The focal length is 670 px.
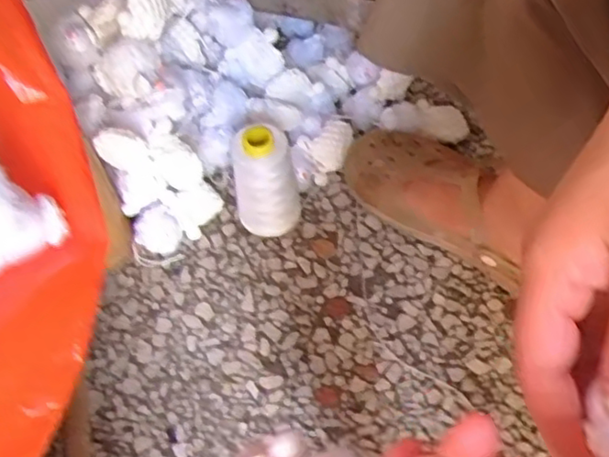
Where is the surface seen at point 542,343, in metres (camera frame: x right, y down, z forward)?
(0.078, 0.038, 0.216)

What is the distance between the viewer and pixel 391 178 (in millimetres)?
587

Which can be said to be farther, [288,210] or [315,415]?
[288,210]

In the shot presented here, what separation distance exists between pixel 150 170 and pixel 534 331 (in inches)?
16.22

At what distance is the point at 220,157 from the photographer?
63.6 cm

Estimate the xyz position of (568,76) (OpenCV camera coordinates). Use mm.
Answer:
(158, -91, 393)

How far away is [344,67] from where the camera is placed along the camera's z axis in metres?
0.666

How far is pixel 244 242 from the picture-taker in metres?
0.611

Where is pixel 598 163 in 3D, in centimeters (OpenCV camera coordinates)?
(8.8, -1.9, 19.7)

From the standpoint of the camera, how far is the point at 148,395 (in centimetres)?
54.1

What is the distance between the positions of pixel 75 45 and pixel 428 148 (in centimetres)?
31.5

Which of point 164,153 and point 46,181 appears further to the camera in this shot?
point 164,153

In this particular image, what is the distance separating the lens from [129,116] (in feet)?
1.838

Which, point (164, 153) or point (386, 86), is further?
point (386, 86)

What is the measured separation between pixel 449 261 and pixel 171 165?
0.845ft

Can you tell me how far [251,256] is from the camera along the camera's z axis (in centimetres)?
60.4

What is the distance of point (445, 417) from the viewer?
0.518m

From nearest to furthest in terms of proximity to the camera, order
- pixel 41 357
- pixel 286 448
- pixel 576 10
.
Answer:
pixel 41 357
pixel 286 448
pixel 576 10

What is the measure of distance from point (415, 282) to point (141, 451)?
264 mm

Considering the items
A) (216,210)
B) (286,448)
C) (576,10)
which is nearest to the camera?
(286,448)

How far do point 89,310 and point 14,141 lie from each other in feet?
0.218

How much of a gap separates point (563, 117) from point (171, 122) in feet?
1.026

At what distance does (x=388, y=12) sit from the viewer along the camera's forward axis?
462mm
